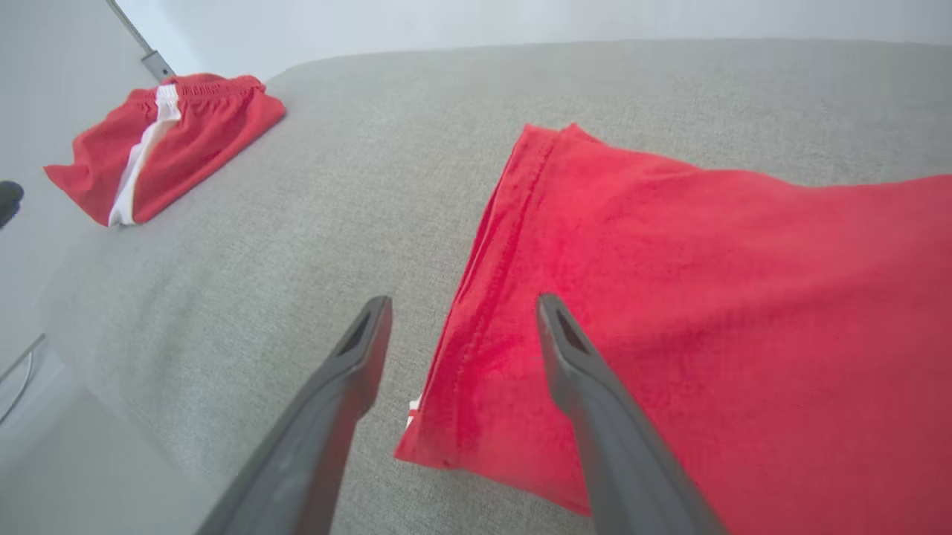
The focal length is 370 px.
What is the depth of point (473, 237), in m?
0.213
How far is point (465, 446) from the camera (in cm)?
13.8
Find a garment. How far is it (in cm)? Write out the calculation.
Pixel: (183, 125)
Edge pixels: (79, 206), (242, 76)
Span in the image = √((242 − 79)² + (206 − 76)²) = 208 px
Actual span ≈ 20.0 cm
Depth = focal length × actual span / span in the image = 370 × 20.0 / 208 = 35.6 cm
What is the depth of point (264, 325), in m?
0.232
